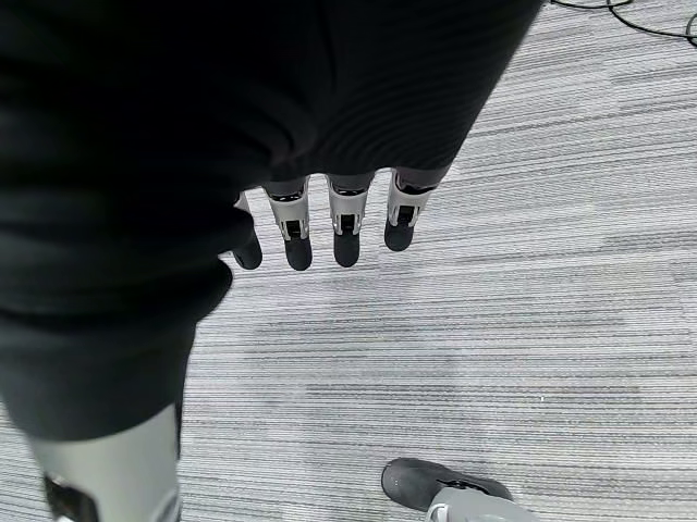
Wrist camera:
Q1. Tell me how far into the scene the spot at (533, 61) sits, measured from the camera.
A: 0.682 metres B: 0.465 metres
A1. A

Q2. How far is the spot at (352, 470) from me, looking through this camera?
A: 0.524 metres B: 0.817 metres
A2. A

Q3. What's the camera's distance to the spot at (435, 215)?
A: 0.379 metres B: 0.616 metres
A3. B

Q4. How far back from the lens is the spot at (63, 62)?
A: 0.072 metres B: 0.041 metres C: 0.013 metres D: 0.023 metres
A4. B

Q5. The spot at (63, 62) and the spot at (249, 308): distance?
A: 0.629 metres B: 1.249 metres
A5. A

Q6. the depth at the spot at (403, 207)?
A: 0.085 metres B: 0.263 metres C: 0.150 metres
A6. C

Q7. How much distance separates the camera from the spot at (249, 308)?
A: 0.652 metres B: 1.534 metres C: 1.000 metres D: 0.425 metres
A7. A

